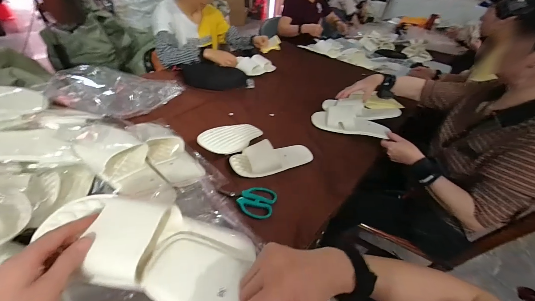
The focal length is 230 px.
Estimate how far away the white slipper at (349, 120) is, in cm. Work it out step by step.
Opposite edges: (310, 119), (390, 129)
Physical size parallel to the image plane ≈ 27.4 cm
Size in the image = √((390 − 310)² + (129 − 119)²) = 81 px
Distance from the camera = focal length × physical size ÷ size in the image = 230 × 27.4 ÷ 81 = 77.8 cm
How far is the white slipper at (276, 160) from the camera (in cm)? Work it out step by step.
Opposite edges: (232, 169), (305, 146)
Physical size parallel to the image plane ≈ 21.0 cm
Size in the image = √((305 − 232)² + (169 − 146)²) = 77 px
Distance from the camera = focal length × physical size ÷ size in the image = 230 × 21.0 ÷ 77 = 62.7 cm
